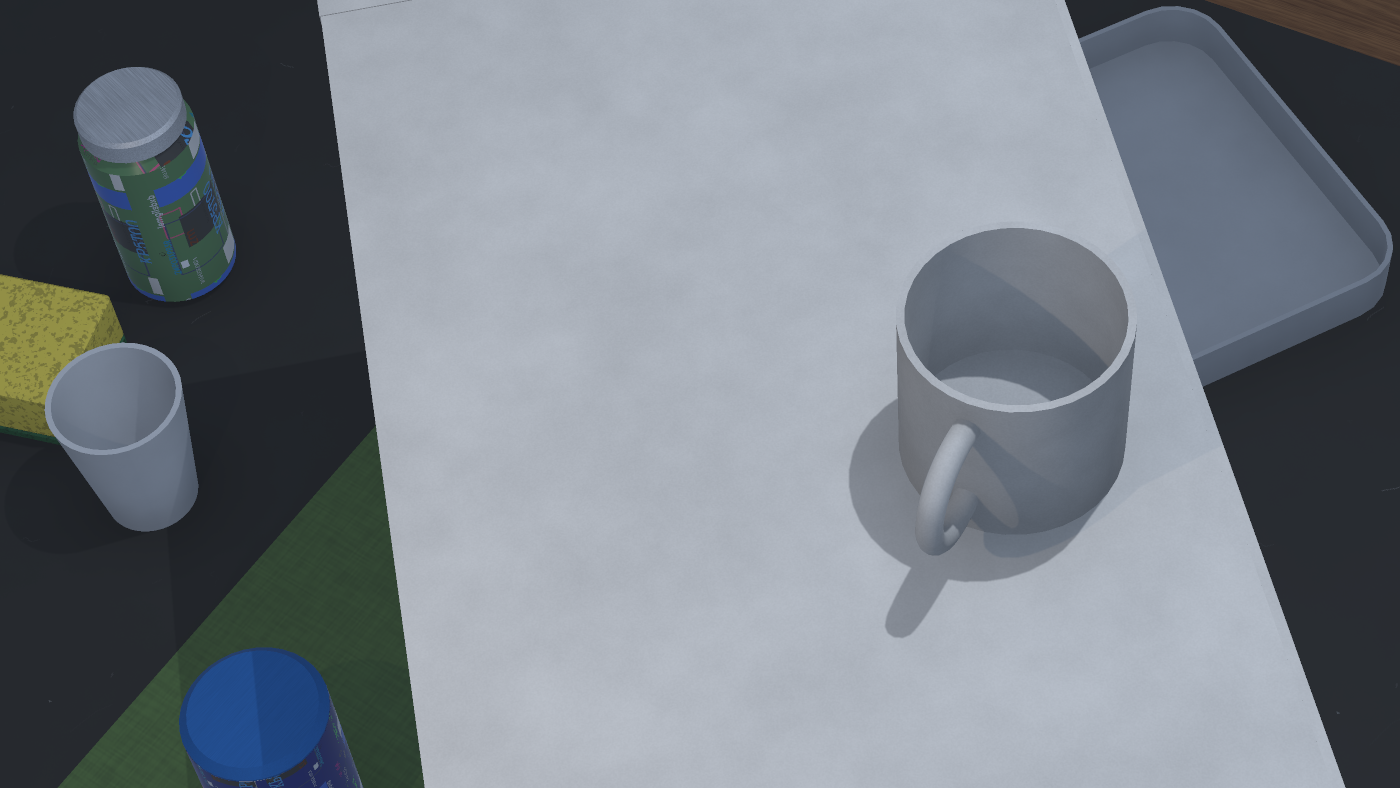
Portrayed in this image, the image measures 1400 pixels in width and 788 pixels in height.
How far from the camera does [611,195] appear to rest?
1.12m

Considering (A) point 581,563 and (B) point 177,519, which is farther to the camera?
(B) point 177,519

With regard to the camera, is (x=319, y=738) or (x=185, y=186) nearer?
(x=319, y=738)

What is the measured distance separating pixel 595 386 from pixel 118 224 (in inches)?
18.64

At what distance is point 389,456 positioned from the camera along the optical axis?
3.442 feet

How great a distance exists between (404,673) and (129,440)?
7.87 inches

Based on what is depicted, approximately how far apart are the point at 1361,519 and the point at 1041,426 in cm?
46.3

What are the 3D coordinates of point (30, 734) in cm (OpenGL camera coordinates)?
(-32.5, -16.5, -134.8)

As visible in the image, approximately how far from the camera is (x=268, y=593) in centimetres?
138.3

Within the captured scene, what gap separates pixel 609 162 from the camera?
1.13 m

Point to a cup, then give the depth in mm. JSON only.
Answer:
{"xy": [122, 414], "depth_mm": 1410}

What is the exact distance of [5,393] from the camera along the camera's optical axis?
1.42m

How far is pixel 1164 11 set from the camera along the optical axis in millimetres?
1534

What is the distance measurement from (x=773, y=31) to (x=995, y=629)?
0.30 m

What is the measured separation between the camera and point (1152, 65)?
1.54m

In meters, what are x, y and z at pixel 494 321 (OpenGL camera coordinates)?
(-0.080, 0.028, -1.083)

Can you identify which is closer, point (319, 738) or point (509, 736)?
point (509, 736)

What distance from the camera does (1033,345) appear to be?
3.439ft
